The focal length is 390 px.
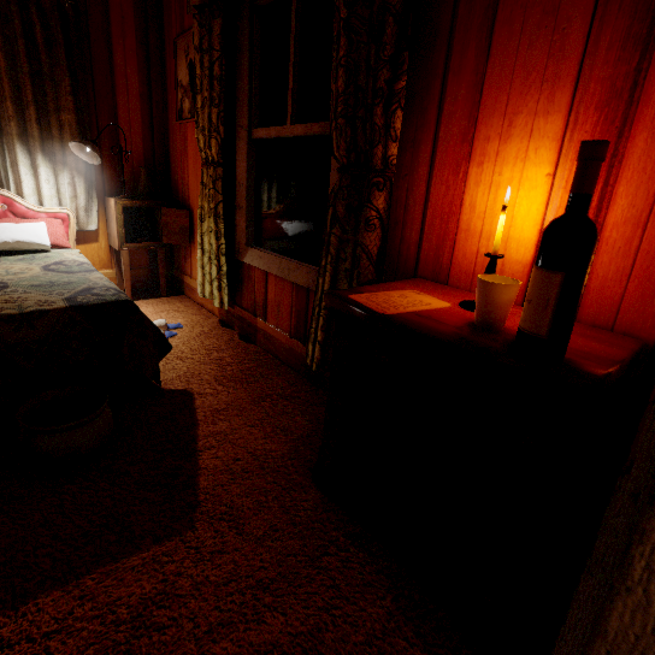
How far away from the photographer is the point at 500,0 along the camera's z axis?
1.20m

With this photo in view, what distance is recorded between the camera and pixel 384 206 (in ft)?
5.12

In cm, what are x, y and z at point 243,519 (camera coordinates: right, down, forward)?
(-31, 69, 143)

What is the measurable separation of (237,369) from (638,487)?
6.86 feet

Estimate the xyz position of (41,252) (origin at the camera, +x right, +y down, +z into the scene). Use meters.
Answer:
(-2.14, -0.57, 2.80)

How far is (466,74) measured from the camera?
1.33 m

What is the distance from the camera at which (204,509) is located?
1449mm

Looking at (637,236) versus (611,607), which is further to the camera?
(637,236)

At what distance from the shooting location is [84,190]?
3.20 m

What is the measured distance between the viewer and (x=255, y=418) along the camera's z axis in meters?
2.00

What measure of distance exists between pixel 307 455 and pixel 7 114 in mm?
3293

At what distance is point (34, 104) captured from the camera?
2.80 m

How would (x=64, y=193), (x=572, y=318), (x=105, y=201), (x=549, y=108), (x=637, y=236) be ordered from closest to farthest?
(x=572, y=318)
(x=637, y=236)
(x=549, y=108)
(x=64, y=193)
(x=105, y=201)

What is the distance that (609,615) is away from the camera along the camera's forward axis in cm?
67

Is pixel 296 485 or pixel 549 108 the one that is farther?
pixel 296 485

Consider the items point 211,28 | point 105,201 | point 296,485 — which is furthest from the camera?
point 105,201

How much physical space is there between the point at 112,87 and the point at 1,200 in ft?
4.30

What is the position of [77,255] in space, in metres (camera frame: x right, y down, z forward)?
(-1.90, -0.55, 2.86)

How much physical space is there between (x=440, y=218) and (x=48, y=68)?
128 inches

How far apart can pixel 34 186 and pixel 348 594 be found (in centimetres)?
360

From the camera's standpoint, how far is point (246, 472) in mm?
1643

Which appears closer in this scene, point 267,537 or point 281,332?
point 267,537

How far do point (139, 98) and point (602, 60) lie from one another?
3.60 meters
